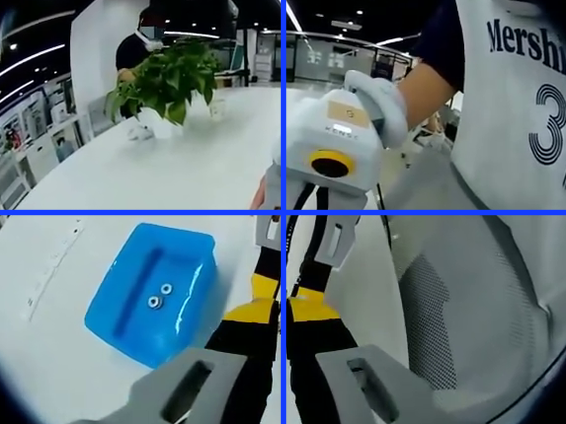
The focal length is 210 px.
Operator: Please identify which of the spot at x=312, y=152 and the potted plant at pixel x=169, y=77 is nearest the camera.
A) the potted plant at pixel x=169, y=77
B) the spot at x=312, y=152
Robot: B
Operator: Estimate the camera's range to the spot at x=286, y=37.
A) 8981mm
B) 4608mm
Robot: B
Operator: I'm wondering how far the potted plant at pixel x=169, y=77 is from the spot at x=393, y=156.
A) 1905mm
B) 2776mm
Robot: B
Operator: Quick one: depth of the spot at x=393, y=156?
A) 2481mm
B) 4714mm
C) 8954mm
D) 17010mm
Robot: A
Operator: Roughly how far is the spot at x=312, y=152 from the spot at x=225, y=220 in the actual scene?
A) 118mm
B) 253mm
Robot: B
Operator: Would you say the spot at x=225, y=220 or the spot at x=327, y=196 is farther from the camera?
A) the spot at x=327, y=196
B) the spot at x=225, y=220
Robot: B
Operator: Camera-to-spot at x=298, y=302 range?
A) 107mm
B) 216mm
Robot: A
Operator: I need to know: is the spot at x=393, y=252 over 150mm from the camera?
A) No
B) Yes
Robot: B
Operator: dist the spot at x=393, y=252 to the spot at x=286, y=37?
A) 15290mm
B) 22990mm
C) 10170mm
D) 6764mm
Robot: D
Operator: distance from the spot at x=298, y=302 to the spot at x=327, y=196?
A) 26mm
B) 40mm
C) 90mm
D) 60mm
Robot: C
